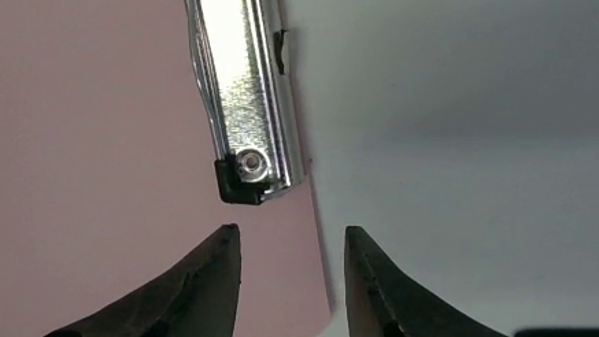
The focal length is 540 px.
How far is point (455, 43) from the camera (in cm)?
17.0
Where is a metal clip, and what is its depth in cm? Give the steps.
Location: (236, 48)
Edges: (190, 56), (289, 37)
Size in pixels = √((289 − 190)² + (56 − 37)²) = 101 px
Actual size ≈ 3.2 cm
Depth = focal length × actual size / size in pixels = 540 × 3.2 / 101 = 17.1 cm
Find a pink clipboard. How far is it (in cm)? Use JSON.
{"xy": [39, 89], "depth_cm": 18.6}
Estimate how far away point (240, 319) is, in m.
0.212
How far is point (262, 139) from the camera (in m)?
0.178
